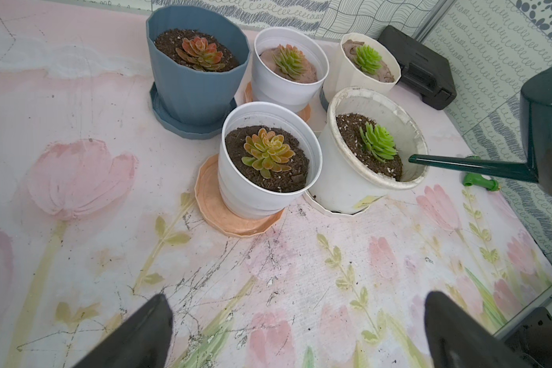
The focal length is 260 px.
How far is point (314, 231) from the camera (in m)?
0.419
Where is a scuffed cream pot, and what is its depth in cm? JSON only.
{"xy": [337, 177], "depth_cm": 37.0}
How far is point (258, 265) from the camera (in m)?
0.361
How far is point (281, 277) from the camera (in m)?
0.365
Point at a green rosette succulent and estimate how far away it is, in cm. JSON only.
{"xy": [377, 141], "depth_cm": 39.3}
